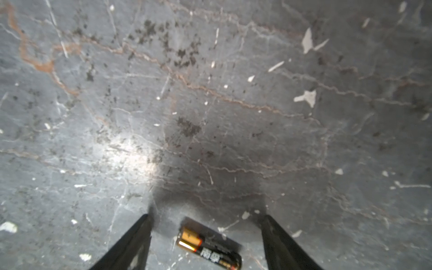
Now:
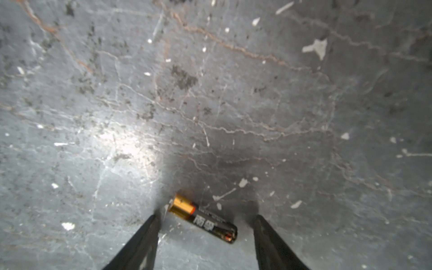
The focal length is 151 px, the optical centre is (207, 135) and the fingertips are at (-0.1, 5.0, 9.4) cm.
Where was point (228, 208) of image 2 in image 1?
[232, 238]
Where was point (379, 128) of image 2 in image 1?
[370, 164]
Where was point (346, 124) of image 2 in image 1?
[339, 161]
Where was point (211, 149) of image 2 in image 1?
[215, 186]
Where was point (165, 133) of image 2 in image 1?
[173, 174]
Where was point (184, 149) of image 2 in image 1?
[190, 187]
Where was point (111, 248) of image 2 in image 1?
out of view
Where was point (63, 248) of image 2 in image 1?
out of view
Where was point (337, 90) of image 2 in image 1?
[328, 132]
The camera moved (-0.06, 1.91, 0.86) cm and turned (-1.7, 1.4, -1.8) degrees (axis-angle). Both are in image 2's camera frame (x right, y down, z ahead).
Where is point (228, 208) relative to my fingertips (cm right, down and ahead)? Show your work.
Match in image 1: (232, 238)
Lens distortion: small, but non-square pixels can throw off triangulation
Depth ≈ 9.4 cm
Right of the camera ≈ 1.4 cm
Down from the camera ≈ 4.2 cm
From the fingertips = (right, down, depth) − fingertips = (1.4, 4.2, 9.4) − (-0.1, 5.0, 9.4) = (1.5, -0.8, 0.0) cm
Between the fingers? yes
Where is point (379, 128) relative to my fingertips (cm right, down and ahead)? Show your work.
Match in image 1: (370, 164)
Lens distortion: small, but non-square pixels can throw off triangulation
Depth ≈ 8.1 cm
Right of the camera = (x − centre x) × depth / focal length = (379 − 207) × 8.1 / 151 = 9.2 cm
Down from the camera = (y − centre y) × depth / focal length = (128 − 135) × 8.1 / 151 = -0.4 cm
From the fingertips = (right, down, depth) − fingertips = (9.2, -0.4, 8.1) − (-0.1, 5.0, 9.4) = (9.3, -5.4, -1.3) cm
Between the fingers? no
